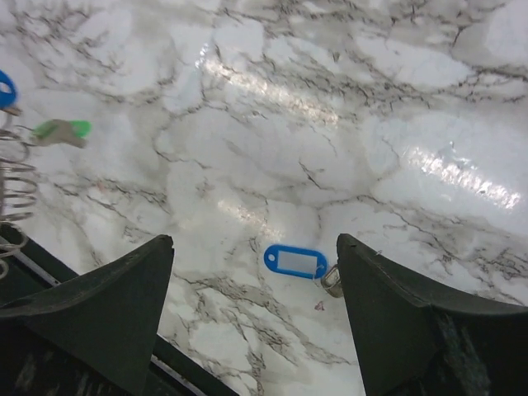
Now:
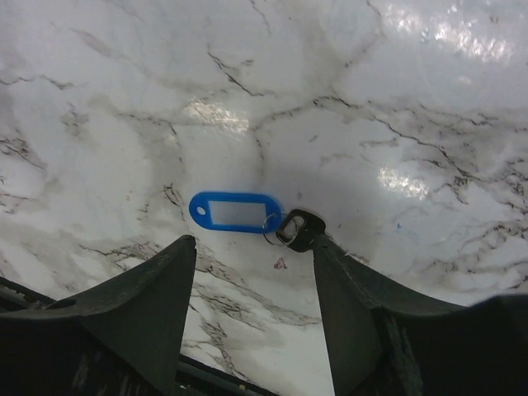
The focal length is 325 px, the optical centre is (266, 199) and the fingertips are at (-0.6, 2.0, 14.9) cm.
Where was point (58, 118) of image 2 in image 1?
[194, 185]
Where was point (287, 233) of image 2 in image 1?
[328, 282]
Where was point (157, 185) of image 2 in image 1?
[245, 236]
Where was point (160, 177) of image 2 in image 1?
[249, 231]
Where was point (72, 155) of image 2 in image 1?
[194, 209]
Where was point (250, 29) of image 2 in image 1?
[325, 153]
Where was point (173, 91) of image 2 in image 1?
[272, 179]
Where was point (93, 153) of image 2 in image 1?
[209, 209]
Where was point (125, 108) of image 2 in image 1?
[240, 185]
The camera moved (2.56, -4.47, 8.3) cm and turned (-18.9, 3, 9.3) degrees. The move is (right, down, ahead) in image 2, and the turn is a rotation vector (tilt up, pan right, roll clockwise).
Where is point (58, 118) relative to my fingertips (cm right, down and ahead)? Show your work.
Same point in image 1: (194, 185)
Lens distortion: small
Corrected for the turn = (194, 185) rotated by (18.9, -3, -9.3) degrees = (160, 86)
Disparity in x = 160 - 58 = 102 px
Pixels from centre = 160 - 266 = -106 px
Depth = (focal length · move right - pixels from centre · move ahead) / disparity = (325 · 2.56 - (-106) · 8.3) / 102 = (832 - (-879.8)) / 102 = 1711.8 / 102 = 16.8 cm
Right of the camera ≈ -10.9 cm
Down from the camera ≈ -4.3 cm
Offset = (right, down, depth) - fingertips = (-10.9, -4.3, 16.8) - (-0.6, 2.0, 14.9) = (-10.3, -6.3, 1.9) cm
Is that point where the fingertips would close? no
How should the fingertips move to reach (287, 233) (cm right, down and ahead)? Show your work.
Same point in image 1: (328, 282)
Lens distortion: small
Corrected for the turn = (328, 282) rotated by (18.9, -3, -9.3) degrees = (313, 164)
Disparity in y = 164 - 233 = -69 px
Pixels from centre = 164 - 199 = -35 px
Depth = (focal length · move down - pixels from centre · move ahead) / disparity = (325 · (-4.47) - (-35) · 8.3) / (-69) = (-1452.75 - (-290.5)) / (-69) = -1162.25 / (-69) = 16.8 cm
Right of the camera = (x - centre x) · depth / focal length = (287 - 266) · 16.8 / 325 = 1.1 cm
Down from the camera = (y - centre y) · depth / focal length = (233 - 199) · 16.8 / 325 = 1.8 cm
Offset = (right, down, depth) - fingertips = (1.1, 1.8, 16.8) - (-0.6, 2.0, 14.9) = (1.7, -0.2, 1.9) cm
Is that point where the fingertips would close? maybe
